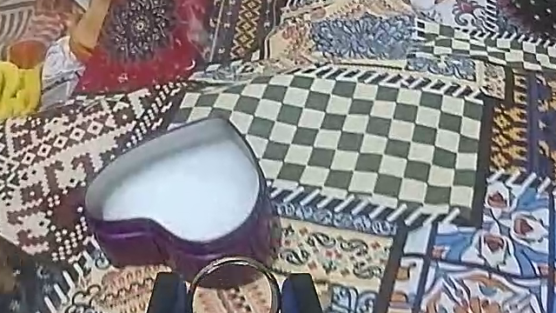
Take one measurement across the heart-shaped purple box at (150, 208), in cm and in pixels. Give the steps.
Actual size ≈ 9.5 cm
Edge pixels: (87, 223), (266, 183)
Apparent size = sqrt((266 - 87)^2 + (223 - 183)^2) = 183 px
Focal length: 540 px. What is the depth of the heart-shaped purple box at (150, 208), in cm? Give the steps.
Depth = focal length * actual size / apparent size = 540 * 9.5 / 183 = 28.0 cm
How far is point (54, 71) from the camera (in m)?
0.75
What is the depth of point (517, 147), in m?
0.30
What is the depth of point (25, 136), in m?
0.40
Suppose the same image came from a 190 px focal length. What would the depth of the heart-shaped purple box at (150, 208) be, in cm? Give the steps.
Depth = focal length * actual size / apparent size = 190 * 9.5 / 183 = 9.9 cm
